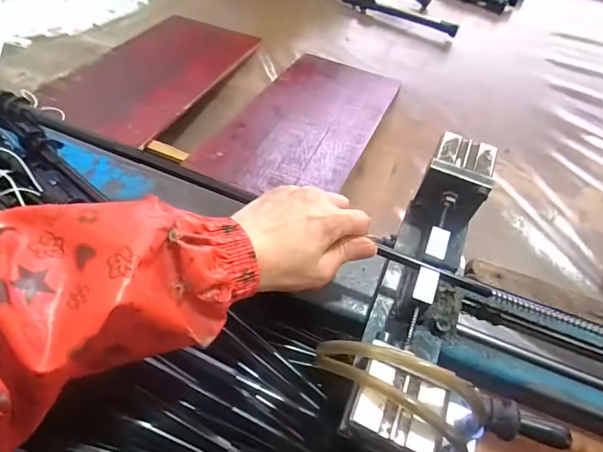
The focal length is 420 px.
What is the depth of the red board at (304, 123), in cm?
57.1
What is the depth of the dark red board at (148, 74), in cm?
60.7
